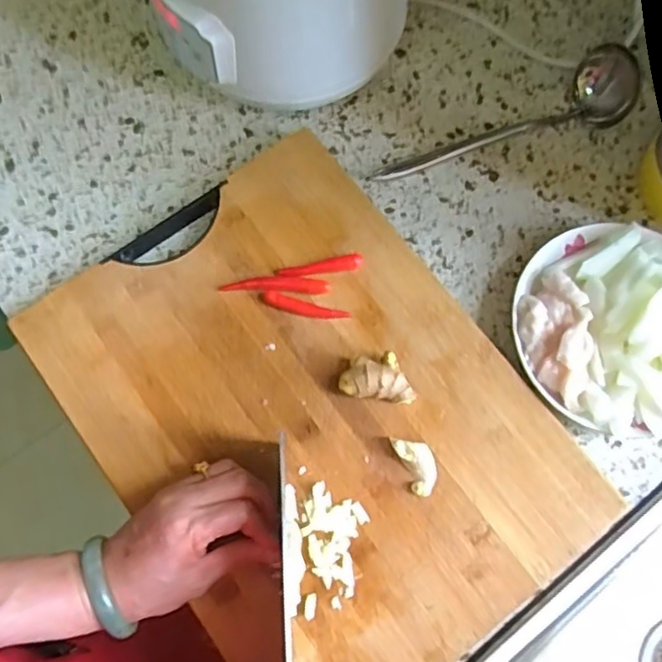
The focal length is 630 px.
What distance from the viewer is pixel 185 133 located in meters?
0.57

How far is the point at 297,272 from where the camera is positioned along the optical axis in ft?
1.64

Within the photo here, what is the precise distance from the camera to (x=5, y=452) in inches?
47.30

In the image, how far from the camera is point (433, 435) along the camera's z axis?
467 millimetres

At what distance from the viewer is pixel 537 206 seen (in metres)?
0.55

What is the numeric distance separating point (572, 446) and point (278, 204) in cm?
29.8

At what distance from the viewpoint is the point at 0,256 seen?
53.2 centimetres

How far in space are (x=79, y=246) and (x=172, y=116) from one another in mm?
146

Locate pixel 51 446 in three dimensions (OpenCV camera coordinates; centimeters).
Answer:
(-53.5, 22.1, 120.3)

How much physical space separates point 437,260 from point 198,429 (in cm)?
24.1

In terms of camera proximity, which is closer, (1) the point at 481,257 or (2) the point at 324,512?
(2) the point at 324,512

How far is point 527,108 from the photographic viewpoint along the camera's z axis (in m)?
0.57

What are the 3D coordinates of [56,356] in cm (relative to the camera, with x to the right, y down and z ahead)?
(-21.3, 2.0, 48.8)

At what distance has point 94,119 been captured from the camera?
0.57 meters

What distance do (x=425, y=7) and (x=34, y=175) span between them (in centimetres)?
39.7

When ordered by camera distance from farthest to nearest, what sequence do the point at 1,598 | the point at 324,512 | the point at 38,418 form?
the point at 38,418 → the point at 324,512 → the point at 1,598

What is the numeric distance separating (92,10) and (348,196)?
1.058 feet

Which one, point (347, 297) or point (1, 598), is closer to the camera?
point (1, 598)

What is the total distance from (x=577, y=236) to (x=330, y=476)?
0.28m

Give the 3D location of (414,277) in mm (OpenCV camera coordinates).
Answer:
(66, -43, 499)

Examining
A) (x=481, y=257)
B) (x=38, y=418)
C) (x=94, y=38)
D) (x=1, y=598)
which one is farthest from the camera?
(x=38, y=418)

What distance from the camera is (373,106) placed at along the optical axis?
57.5 centimetres

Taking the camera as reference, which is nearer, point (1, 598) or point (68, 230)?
point (1, 598)
